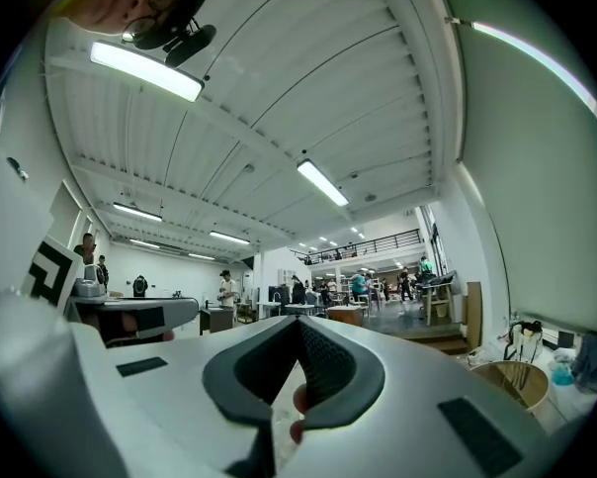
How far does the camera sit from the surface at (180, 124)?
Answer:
3.9 feet
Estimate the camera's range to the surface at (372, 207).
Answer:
10.1 feet
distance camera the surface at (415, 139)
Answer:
4.8 feet
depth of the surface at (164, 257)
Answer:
14.9 feet
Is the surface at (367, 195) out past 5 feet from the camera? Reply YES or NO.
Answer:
YES
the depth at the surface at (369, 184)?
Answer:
7.9 feet
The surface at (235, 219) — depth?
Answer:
10.7 feet
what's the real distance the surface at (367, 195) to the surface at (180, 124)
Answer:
8.9 feet
